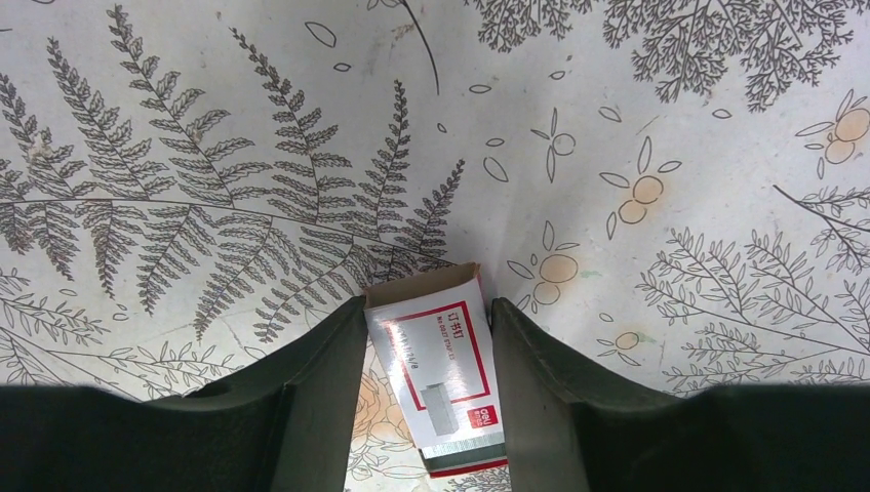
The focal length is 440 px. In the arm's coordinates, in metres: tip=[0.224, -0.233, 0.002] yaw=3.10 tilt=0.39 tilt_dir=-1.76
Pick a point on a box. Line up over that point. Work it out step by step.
Box: pixel (424, 308)
Spot straight below the gripper: (430, 306)
Offset right in the image ≈ -0.002 m
Offset up in the image ≈ 0.006 m
Image right, in the arm's axes = (cos(yaw), sin(yaw)) = (cos(3.10), sin(3.10)) = (-0.999, 0.042)
Image up, in the arm's axes = (-sin(yaw), cos(yaw)) = (-0.042, -0.999)
Move = offset right × image right + offset up × image up = -0.002 × (-0.999, 0.042) + 0.006 × (-0.042, -0.999) = (0.002, -0.006) m
Target = tip + move = (0.224, -0.233) + (0.002, -0.006) = (0.226, -0.239) m
Length of the move = √(0.002² + (-0.006)²) = 0.006 m
Lined up to begin with (within 0.02 m)? 0.006 < 0.02, so yes
